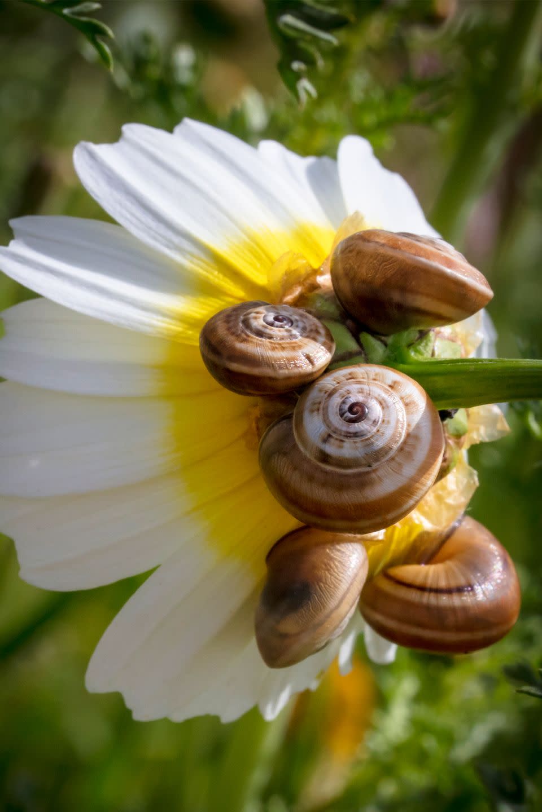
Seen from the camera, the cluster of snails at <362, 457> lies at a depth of 10.6 cm.
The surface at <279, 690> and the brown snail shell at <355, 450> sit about 3.6 cm from each other.
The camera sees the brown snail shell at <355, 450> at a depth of 10.6 cm.
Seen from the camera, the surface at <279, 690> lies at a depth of 13.1 cm.
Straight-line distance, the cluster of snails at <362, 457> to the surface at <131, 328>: 2.4 cm.
